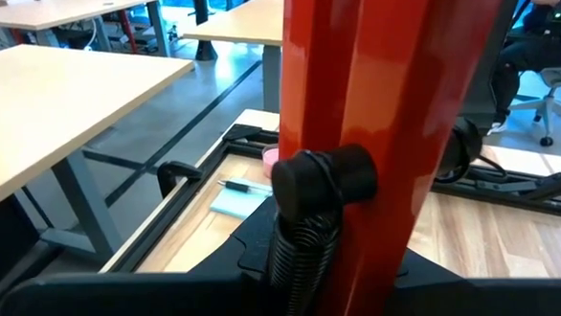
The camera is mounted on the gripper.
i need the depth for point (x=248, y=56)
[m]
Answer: 3.516
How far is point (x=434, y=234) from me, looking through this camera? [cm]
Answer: 43.8
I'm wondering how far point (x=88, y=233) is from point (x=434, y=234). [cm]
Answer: 114.3
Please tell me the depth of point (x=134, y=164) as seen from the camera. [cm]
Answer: 185.4
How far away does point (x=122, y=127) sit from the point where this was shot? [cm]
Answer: 220.9
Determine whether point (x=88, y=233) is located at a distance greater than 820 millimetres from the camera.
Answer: Yep
